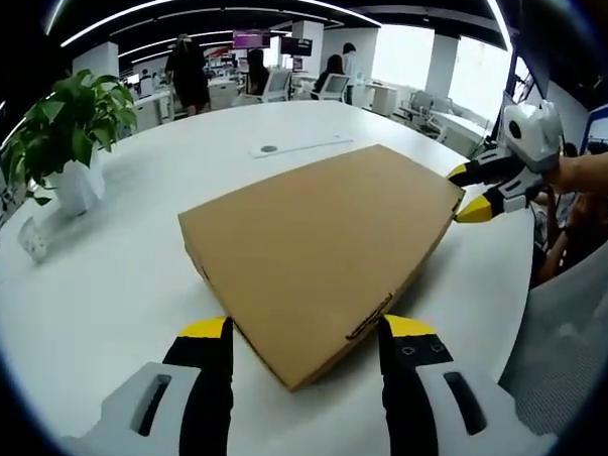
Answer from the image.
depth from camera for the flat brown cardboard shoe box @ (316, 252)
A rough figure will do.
5 inches.

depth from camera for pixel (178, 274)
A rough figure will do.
9 inches.

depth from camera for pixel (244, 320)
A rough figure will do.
4 inches.

